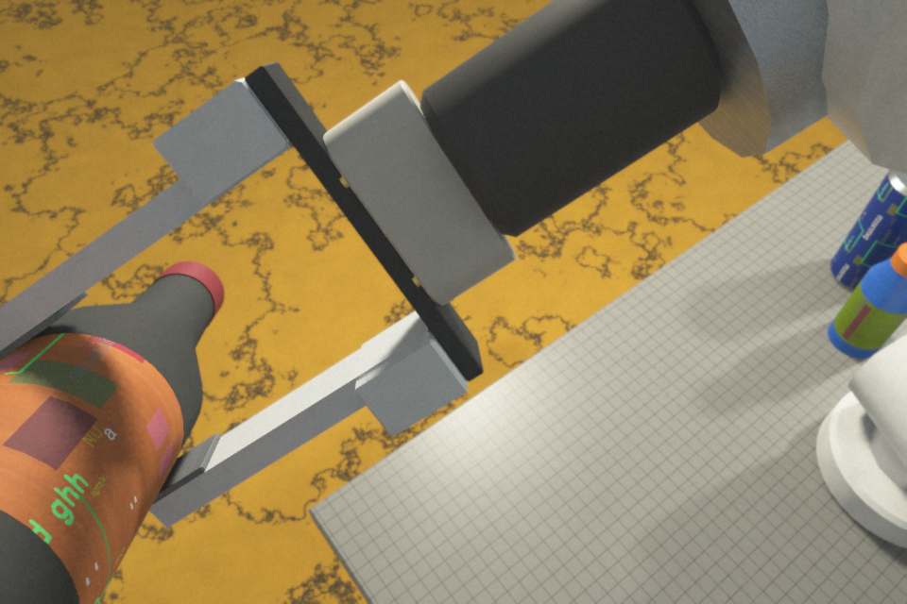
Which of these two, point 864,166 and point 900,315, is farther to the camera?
point 864,166

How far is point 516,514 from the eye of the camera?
580 mm

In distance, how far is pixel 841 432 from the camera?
58.4cm

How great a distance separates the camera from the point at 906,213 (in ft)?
2.057

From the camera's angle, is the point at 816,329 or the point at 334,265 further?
the point at 334,265

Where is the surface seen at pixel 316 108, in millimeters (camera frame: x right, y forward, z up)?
(-379, 1962, 539)

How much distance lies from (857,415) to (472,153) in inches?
21.72

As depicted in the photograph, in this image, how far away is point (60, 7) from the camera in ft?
7.499

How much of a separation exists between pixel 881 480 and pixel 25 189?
75.21 inches

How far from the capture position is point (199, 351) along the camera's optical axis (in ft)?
4.843

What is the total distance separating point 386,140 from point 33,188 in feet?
6.287

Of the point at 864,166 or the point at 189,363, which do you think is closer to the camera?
the point at 189,363

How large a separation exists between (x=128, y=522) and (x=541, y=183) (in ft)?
0.447

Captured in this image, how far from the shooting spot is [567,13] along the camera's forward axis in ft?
0.573

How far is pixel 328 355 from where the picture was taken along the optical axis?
1468mm

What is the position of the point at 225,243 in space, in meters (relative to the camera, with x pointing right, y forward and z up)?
(-0.535, 1.658, 0.136)

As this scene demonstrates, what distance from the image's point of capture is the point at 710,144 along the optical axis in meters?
1.858
